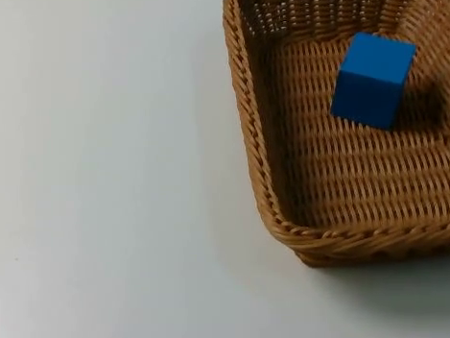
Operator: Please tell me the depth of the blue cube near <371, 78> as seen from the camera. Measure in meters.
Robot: 0.457 m
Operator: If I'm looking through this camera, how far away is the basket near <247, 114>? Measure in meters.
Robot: 0.445 m
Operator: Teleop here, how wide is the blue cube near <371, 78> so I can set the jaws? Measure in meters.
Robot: 0.050 m
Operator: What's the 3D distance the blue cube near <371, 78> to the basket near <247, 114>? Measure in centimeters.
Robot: 10.3 cm
